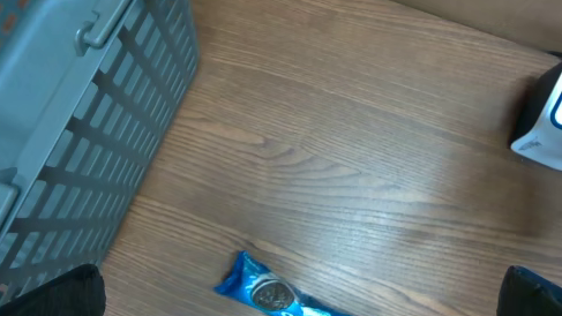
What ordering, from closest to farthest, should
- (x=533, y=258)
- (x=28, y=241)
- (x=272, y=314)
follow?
(x=28, y=241) → (x=272, y=314) → (x=533, y=258)

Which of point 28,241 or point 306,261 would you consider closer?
point 28,241

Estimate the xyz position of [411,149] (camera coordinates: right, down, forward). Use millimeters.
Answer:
(173, -12, 488)

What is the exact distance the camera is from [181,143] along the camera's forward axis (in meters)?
0.489

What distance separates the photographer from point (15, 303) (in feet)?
0.240

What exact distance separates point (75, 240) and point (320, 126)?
30.4 cm

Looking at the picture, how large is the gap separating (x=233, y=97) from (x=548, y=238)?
450 millimetres

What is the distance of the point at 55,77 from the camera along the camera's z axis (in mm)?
489

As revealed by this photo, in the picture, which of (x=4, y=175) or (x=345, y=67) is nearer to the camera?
(x=4, y=175)

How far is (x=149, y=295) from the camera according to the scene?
454mm

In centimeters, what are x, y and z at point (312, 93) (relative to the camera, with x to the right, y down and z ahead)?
(4.3, -8.6, 50.3)

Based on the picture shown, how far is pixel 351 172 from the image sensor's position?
1.583ft

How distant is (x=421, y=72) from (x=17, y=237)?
48.0cm

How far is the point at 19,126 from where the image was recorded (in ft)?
1.563

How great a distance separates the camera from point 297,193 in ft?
1.567

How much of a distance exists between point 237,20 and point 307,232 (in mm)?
306

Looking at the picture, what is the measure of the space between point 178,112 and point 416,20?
35.5cm

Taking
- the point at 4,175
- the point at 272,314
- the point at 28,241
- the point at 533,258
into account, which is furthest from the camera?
the point at 533,258

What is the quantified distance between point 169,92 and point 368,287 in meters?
0.327

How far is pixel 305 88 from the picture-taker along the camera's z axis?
1.654ft

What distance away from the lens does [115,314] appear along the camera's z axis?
1.477 ft

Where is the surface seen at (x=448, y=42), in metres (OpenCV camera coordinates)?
(0.237, -0.164, 0.517)
